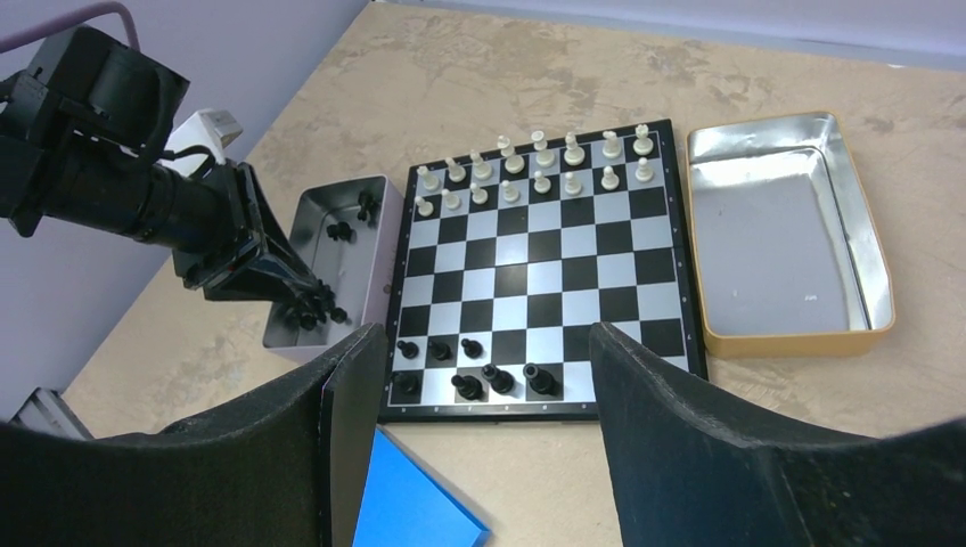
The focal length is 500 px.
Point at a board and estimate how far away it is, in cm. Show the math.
Pixel: (527, 268)
Endpoints: (389, 304), (691, 260)
Span in the image = √((691 − 389)² + (304 − 260)²) = 305 px
True span ≈ 28.1 cm
Depth = focal length × true span ÷ span in the image = 500 × 28.1 ÷ 305 = 46.1 cm
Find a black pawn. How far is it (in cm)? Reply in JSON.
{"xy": [501, 381], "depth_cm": 40.6}
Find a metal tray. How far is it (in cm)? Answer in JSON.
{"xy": [790, 261], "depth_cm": 39.6}
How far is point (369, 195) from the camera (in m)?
0.56
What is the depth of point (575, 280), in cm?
43.4
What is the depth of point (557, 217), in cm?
46.8
